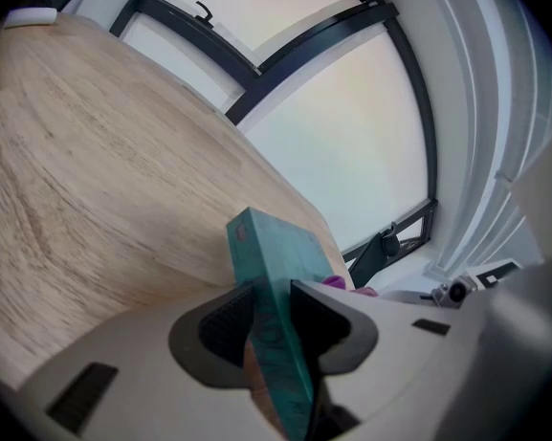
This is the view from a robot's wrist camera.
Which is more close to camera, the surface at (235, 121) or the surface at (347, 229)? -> surface at (235, 121)
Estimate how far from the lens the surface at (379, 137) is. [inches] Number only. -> 28.2
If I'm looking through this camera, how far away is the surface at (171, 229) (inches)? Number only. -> 3.7
